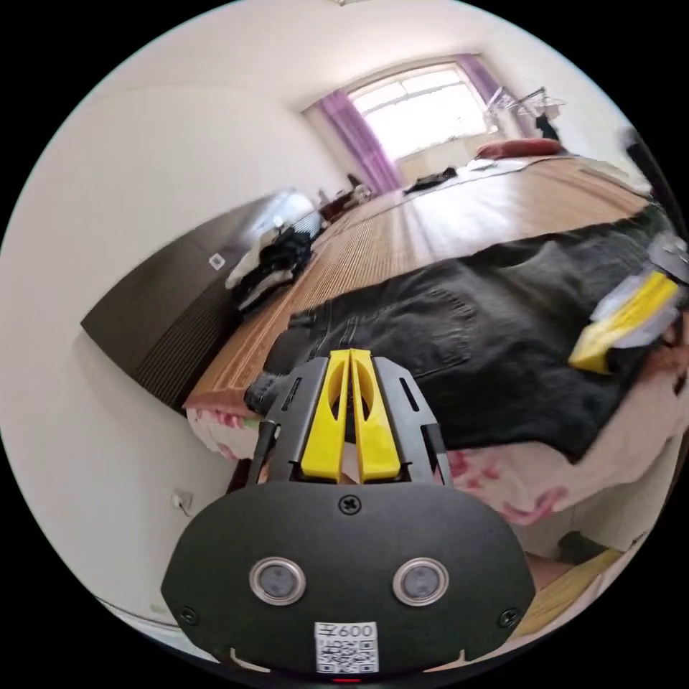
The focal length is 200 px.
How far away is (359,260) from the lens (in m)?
0.849

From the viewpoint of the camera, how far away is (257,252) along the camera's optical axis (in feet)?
3.527

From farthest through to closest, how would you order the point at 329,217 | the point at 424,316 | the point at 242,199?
1. the point at 329,217
2. the point at 242,199
3. the point at 424,316

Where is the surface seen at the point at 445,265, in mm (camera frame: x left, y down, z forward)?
(-230, -198, 421)

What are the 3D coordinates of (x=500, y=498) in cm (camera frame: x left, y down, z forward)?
(-23.3, 22.4, 20.3)

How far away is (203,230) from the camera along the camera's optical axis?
1.301 m

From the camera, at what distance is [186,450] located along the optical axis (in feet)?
3.416

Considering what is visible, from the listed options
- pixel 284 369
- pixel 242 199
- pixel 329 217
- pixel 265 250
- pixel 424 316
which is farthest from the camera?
pixel 329 217

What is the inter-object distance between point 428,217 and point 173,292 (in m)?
1.641

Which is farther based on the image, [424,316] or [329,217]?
[329,217]

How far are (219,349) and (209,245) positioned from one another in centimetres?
92.4

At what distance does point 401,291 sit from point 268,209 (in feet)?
8.013

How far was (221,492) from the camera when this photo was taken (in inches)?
45.87

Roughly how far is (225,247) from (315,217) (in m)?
1.823

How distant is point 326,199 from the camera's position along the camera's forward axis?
3.012m

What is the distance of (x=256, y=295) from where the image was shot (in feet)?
4.129

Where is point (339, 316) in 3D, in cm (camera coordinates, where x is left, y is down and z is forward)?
(1.8, -8.5, 49.9)

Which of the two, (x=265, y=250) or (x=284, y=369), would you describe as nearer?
(x=284, y=369)

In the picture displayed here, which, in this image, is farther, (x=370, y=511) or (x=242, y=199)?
(x=242, y=199)

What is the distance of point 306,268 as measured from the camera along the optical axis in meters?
1.242

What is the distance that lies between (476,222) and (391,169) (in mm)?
5237

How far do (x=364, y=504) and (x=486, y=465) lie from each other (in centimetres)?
27.2

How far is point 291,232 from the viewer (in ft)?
3.846
